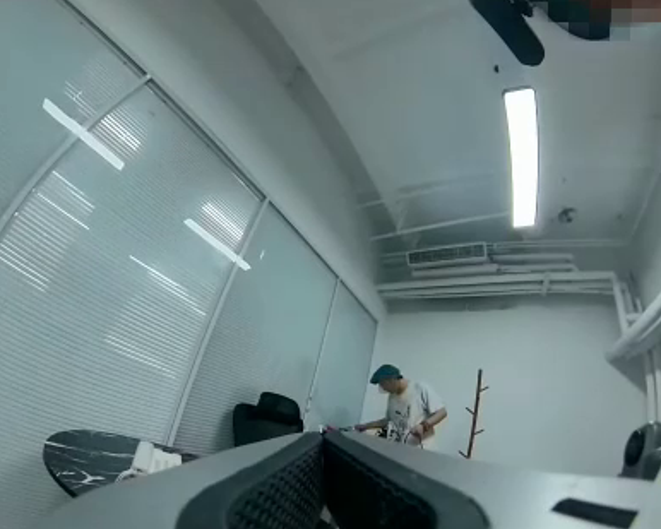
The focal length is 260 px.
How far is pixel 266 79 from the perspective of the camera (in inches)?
76.24

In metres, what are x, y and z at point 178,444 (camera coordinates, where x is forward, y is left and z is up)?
(1.008, 0.780, -0.914)

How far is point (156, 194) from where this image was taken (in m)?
1.151

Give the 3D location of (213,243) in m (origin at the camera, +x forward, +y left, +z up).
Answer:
(1.416, 0.676, 0.130)

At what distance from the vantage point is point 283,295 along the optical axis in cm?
185.6

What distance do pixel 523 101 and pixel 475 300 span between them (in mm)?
2320

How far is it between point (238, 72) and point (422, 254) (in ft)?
7.962

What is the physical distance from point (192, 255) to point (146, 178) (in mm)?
469

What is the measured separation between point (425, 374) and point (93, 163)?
10.635ft

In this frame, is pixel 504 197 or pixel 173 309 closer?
pixel 173 309

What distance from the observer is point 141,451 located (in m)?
0.566

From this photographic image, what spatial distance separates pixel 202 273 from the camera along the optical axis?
1332 millimetres

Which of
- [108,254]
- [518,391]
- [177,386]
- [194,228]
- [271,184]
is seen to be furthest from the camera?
[518,391]

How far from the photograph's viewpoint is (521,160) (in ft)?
5.020

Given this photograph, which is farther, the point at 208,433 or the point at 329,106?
the point at 329,106

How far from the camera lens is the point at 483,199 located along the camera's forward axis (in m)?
2.499

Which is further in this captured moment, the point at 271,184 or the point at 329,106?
the point at 329,106

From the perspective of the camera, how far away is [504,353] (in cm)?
242.4

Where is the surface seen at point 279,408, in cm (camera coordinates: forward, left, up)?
(140.6, 30.4, -87.7)

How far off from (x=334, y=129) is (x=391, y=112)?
657 millimetres

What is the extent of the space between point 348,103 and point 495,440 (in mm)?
3386

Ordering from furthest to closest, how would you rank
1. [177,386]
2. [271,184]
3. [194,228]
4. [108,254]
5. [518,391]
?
[518,391]
[271,184]
[194,228]
[177,386]
[108,254]

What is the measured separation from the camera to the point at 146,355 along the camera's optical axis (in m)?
0.997
